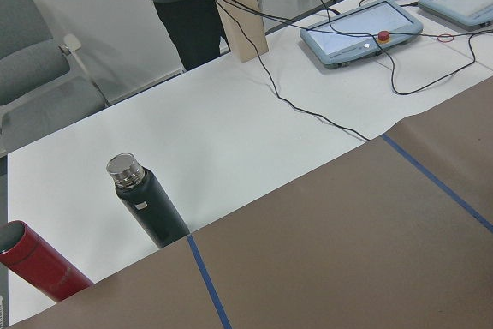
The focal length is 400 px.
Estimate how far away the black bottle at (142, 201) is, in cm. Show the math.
Actual span ≈ 6.5 cm
Endpoints: (129, 210), (162, 188)
Span in pixels = √((162 - 129)² + (210 - 188)²) = 40 px
Distance from the camera = focal length × actual span / span in pixels = 400 × 6.5 / 40 = 65.0 cm
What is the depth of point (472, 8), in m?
1.09
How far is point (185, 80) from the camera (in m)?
1.21
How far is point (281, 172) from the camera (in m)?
0.88
